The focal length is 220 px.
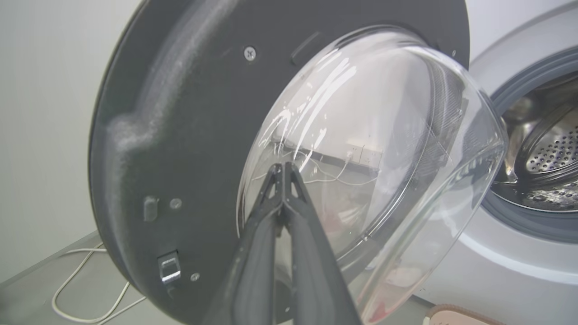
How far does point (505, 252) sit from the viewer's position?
17.33 inches

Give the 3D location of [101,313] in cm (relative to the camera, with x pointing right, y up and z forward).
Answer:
(-48.9, -41.1, 55.2)

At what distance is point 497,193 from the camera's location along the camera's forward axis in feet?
1.382

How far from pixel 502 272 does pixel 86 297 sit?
1039 mm

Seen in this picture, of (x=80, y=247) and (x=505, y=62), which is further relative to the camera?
(x=80, y=247)

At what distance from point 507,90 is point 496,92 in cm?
1.5

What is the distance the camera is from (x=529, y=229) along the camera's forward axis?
0.405 metres

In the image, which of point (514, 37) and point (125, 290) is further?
point (125, 290)

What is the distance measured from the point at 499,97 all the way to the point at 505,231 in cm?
27.4

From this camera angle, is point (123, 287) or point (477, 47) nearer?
point (477, 47)

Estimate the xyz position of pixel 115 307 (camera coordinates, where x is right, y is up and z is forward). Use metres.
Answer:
(-0.458, -0.404, 0.567)

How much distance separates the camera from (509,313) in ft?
1.538

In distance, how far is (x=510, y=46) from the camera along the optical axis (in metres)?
0.328

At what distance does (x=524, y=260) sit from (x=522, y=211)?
0.336ft

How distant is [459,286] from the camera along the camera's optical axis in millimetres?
509

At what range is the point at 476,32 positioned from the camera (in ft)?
1.085

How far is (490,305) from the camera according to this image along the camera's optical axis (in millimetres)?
485

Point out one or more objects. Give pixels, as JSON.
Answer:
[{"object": "pale cable", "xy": [61, 290]}]
